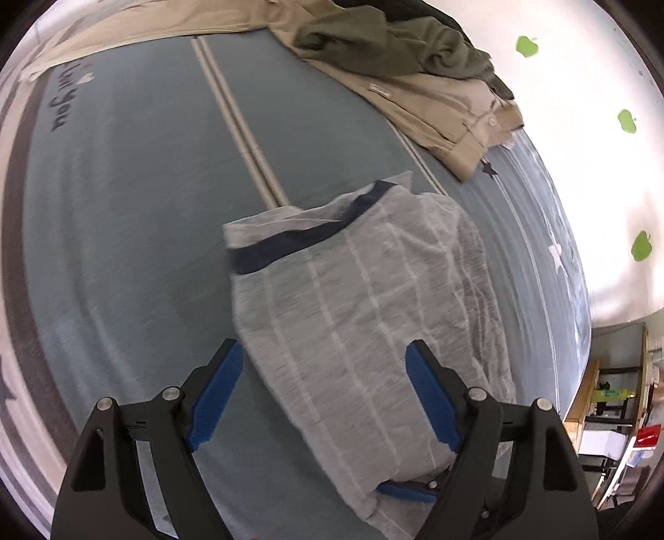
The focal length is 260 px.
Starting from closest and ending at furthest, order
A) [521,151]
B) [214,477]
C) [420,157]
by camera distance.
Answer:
[214,477]
[420,157]
[521,151]

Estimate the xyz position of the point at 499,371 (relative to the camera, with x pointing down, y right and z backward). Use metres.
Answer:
(0.095, 0.170, -0.197)

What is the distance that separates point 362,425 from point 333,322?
70 millimetres

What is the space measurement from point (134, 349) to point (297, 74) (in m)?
0.272

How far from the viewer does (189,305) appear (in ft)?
0.438

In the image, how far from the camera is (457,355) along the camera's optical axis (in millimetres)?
175

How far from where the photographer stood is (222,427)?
4.87 inches

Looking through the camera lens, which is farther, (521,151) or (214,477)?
(521,151)

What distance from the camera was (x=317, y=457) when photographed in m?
0.135

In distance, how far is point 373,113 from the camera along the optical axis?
223mm

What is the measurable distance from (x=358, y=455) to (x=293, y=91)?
297 mm

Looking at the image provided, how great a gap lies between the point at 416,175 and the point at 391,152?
31mm

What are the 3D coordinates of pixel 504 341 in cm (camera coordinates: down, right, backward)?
(6.9, 18.5, -21.3)

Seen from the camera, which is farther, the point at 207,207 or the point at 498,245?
the point at 498,245

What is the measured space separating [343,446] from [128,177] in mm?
232

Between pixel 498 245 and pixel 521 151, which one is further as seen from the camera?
pixel 521 151

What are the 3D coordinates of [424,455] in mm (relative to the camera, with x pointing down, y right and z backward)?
(132, 73, -145)

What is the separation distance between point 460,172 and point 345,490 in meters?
0.320

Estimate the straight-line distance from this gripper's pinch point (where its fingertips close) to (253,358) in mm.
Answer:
44

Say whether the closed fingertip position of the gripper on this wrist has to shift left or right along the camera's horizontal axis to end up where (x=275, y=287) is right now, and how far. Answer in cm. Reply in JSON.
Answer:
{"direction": "left", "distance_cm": 2.9}

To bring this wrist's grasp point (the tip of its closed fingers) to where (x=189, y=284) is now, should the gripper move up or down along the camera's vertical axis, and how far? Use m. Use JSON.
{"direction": "up", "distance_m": 0.029}

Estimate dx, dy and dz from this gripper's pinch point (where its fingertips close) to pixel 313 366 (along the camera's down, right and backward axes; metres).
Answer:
(0.019, -0.007, -0.016)

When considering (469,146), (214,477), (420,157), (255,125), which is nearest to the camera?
(214,477)

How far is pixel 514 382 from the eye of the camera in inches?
8.79

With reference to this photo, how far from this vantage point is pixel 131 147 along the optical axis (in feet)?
0.444

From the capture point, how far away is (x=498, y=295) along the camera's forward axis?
23.0 centimetres

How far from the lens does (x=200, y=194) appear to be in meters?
0.150
